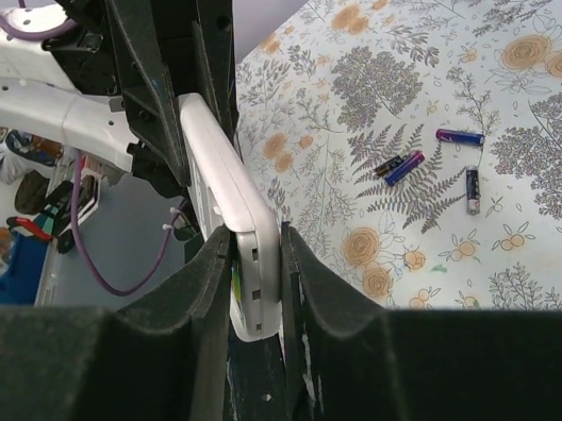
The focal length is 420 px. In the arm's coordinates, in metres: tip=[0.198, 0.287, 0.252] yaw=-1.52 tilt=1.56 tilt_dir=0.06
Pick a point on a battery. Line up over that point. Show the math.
Battery: pixel (470, 170)
Where the gripper would land: (258, 234)
Error right in the image ~ 0.047 m
Error up in the image ~ 0.154 m
Image right, in the arm's axes = (cos(yaw), sin(yaw)) = (cos(-1.52), sin(-1.52)) = (0.051, -0.999)
Image up, in the arm's axes = (-sin(yaw), cos(yaw)) = (0.999, 0.051)
Move = error right * image right + error up * image up = 0.047 * (0.051, -0.999) + 0.154 * (0.999, 0.051) = (0.156, -0.039) m
Target = tip + move = (0.198, 0.287) + (0.156, -0.039) = (0.354, 0.248) m
Length of the move = sqrt(0.156**2 + (-0.039)**2) = 0.161 m
Already lined up (within 0.02 m)? 0.161 >= 0.02, so no
